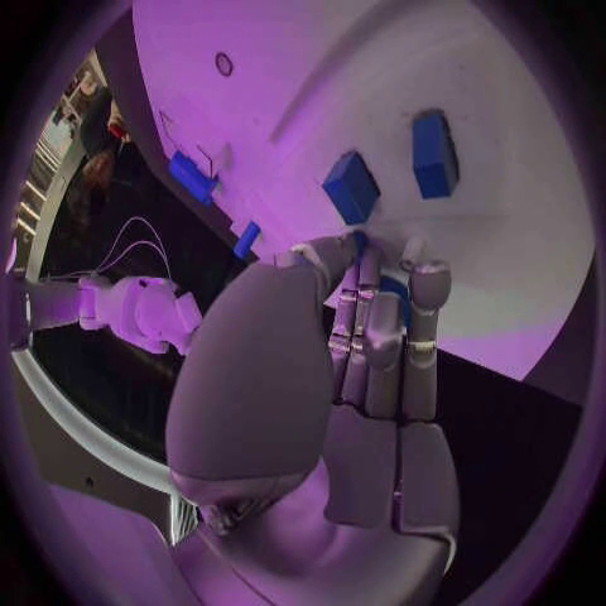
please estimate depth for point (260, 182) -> ~128 mm
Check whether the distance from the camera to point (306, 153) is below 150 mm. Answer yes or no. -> Yes
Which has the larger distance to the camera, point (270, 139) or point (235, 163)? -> Point (235, 163)
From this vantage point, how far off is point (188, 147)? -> ~121 mm
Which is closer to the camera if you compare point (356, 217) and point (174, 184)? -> Point (356, 217)
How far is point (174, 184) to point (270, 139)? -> ~565 mm
